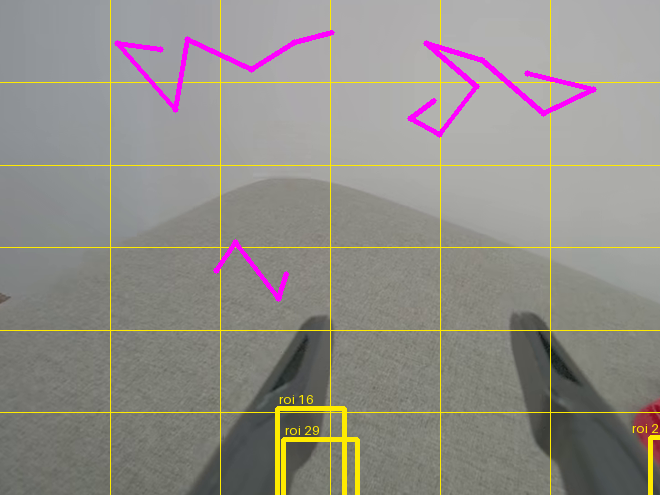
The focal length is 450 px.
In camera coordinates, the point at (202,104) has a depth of twenty-eight inches.
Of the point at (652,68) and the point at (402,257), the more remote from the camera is the point at (652,68).
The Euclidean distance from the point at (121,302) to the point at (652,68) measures twenty-two inches.
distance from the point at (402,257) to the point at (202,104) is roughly eighteen inches
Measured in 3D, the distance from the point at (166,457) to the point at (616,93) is twenty-one inches.
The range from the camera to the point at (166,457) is nine inches.
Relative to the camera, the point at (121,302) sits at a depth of twelve inches.
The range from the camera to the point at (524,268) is fifteen inches.
